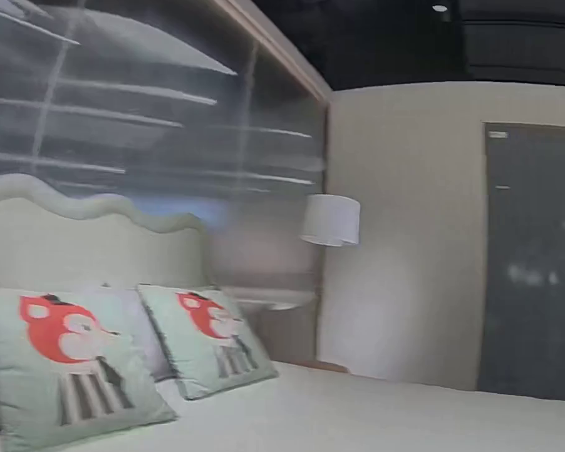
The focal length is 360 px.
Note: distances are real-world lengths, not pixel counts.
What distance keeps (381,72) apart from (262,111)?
59.38 inches

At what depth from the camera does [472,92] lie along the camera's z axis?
2753 mm

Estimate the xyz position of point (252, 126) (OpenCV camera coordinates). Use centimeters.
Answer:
(-19.6, -65.4, 229.1)

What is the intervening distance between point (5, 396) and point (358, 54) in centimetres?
376.9

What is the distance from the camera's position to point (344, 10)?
11.016 feet

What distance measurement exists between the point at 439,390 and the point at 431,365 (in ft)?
5.477

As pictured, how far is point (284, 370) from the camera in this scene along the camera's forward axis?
51.40 inches

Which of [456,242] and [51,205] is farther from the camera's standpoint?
[456,242]

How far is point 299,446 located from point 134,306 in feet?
2.322

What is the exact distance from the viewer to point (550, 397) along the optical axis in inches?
77.93

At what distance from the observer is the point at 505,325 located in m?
2.291

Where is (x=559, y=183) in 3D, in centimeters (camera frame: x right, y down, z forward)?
(214.2, -47.4, 227.8)

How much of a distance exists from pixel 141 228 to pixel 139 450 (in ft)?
3.241

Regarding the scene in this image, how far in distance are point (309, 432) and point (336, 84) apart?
337.5cm

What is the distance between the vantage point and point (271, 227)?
241.3cm

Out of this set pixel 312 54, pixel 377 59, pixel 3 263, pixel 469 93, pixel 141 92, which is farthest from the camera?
pixel 312 54

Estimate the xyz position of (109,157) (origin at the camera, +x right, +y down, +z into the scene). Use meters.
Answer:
(-0.687, -0.303, 1.337)

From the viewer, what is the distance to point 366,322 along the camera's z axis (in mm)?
2820

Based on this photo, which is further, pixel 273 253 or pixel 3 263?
pixel 273 253

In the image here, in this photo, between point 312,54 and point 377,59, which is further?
point 312,54

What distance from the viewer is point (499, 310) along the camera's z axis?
233.8 cm

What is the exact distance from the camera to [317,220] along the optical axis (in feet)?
7.668

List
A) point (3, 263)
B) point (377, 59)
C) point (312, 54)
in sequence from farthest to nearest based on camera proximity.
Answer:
point (312, 54), point (377, 59), point (3, 263)
